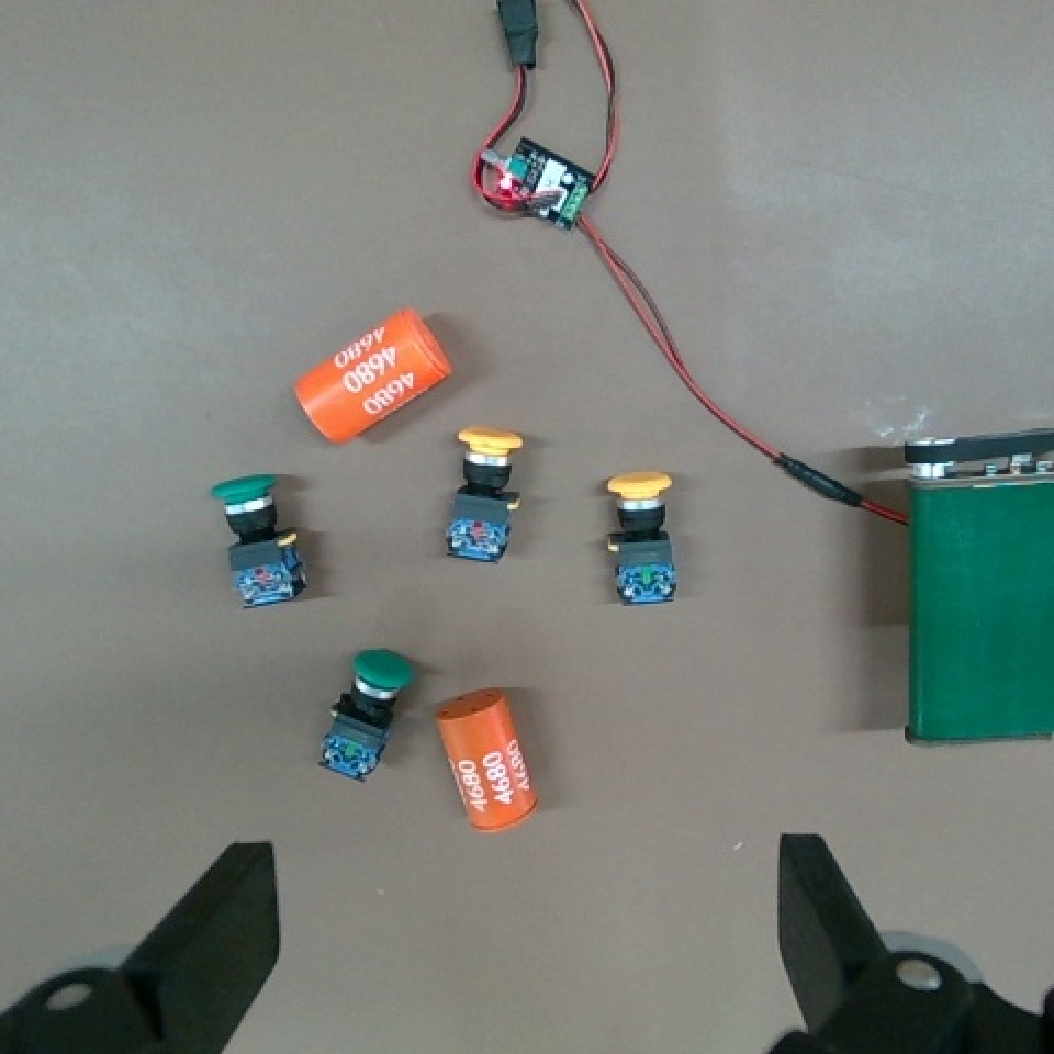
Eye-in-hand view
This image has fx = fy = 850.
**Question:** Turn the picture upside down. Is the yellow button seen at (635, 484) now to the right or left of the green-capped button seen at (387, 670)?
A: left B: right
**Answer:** A

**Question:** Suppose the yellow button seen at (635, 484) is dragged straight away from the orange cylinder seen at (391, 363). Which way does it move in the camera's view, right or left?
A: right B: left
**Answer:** A

